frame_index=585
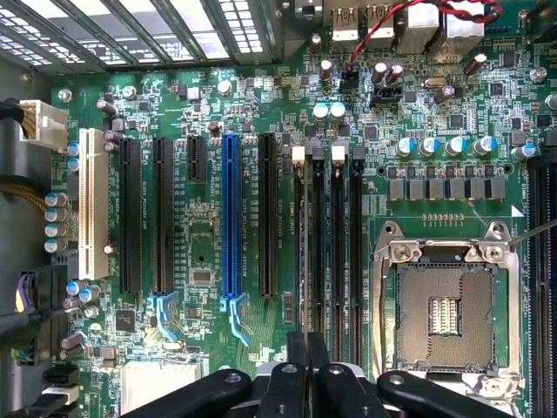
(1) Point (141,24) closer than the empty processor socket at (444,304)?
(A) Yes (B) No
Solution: A
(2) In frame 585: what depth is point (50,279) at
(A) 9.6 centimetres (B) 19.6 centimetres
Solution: B
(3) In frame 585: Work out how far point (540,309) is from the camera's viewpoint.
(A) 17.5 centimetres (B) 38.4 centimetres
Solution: A
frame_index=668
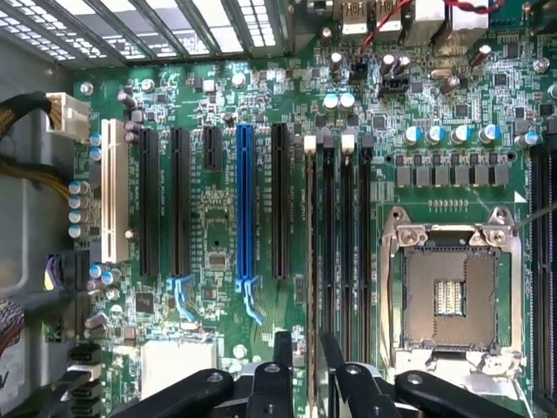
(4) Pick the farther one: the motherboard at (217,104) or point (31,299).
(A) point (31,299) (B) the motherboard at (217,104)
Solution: B
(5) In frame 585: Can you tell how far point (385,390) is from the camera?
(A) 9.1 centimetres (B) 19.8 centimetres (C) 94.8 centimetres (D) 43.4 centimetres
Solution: A
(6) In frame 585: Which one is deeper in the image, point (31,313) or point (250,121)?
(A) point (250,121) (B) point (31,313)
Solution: A
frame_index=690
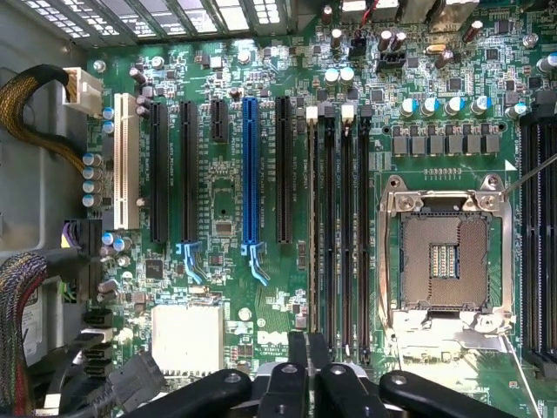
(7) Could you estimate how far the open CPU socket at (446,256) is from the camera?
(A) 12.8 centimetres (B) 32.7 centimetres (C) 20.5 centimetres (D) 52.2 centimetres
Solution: C
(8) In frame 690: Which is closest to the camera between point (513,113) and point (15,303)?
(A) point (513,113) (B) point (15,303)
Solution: B
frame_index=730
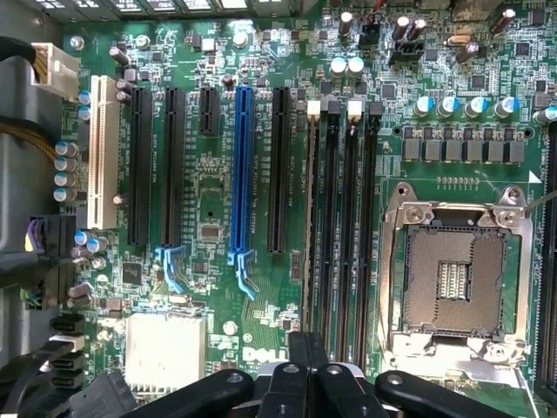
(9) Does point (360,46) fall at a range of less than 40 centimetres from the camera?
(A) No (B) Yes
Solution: B
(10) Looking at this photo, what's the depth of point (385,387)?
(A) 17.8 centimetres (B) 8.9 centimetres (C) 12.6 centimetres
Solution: B
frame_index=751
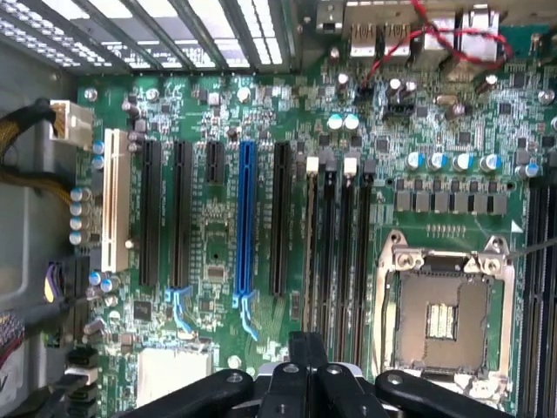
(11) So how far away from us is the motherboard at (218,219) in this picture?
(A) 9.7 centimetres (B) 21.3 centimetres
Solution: B
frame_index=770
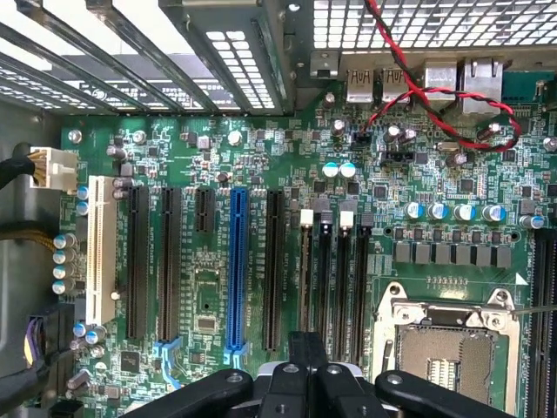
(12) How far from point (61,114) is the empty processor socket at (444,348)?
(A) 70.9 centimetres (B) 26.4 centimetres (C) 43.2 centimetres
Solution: B
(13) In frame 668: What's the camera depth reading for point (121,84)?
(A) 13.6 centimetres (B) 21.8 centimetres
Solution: B
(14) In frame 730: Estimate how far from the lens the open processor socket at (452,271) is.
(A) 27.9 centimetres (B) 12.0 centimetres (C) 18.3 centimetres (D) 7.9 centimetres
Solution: C
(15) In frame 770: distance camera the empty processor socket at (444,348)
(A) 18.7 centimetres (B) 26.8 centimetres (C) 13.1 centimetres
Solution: A
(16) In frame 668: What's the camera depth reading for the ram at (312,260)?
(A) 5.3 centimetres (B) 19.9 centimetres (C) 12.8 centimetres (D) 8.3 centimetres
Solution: B
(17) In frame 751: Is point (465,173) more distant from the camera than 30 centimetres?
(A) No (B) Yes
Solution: A
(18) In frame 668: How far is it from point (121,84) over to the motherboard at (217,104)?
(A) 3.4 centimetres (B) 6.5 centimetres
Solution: B
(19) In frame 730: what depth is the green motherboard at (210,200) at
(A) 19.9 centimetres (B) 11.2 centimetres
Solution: A
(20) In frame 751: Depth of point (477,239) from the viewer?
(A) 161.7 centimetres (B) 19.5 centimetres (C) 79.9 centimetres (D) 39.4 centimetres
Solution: B
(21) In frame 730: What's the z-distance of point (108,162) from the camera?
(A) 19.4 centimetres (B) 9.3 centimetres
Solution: A
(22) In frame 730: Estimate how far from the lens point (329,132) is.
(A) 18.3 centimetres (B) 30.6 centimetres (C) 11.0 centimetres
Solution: A
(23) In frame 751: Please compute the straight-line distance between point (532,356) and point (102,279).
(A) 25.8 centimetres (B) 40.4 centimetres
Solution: A
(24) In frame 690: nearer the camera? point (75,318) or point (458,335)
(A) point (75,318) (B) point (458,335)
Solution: B
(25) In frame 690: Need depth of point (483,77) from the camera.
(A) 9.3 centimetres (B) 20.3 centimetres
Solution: B
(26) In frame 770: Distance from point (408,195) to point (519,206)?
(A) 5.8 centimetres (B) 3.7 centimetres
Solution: A
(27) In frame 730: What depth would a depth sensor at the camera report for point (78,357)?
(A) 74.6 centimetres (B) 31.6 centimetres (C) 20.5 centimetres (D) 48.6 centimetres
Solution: C
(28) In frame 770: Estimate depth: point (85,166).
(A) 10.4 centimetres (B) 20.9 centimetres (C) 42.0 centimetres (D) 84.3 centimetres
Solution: B
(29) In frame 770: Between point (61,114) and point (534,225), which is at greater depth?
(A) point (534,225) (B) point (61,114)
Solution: B
